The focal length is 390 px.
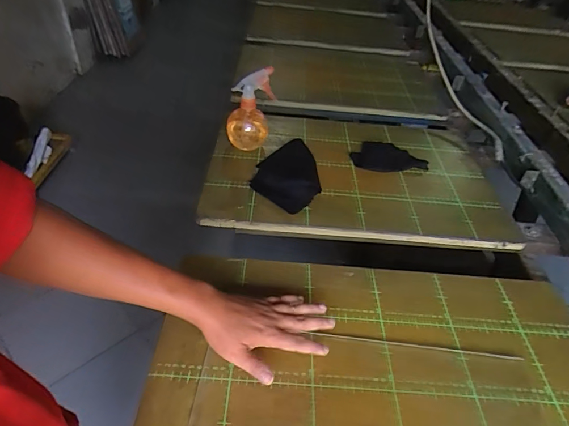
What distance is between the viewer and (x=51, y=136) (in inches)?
83.35

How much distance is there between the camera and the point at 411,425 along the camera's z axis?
448 millimetres

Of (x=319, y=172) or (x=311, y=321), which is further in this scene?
(x=319, y=172)

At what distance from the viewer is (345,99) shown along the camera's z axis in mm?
1048

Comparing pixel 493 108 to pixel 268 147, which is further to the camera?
pixel 493 108

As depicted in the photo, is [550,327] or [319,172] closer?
[550,327]

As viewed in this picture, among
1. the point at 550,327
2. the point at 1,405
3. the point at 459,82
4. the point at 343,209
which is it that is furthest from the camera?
the point at 459,82

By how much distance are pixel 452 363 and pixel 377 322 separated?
107 millimetres

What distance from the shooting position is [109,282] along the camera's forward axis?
42.9 centimetres

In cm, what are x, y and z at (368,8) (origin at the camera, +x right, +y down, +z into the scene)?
(38.0, -93.0, 179.9)

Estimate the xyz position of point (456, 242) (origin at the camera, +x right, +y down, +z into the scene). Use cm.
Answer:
(30.8, 5.3, 70.2)

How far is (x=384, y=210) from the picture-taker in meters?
0.758

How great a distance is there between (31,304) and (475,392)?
52.16 inches

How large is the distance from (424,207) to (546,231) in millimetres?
231

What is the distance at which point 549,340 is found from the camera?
1.808 ft

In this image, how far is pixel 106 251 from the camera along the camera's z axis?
42.4 centimetres

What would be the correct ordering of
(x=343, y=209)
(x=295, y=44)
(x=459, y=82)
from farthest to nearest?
(x=295, y=44) > (x=459, y=82) > (x=343, y=209)

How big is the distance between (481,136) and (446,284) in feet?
2.020

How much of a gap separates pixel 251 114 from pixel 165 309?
482 mm

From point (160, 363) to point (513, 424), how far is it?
429 mm

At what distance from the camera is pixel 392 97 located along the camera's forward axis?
1.106 meters

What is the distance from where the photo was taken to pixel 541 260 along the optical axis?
2.653 feet

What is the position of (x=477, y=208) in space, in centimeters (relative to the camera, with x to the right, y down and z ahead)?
(37.3, -0.8, 76.2)
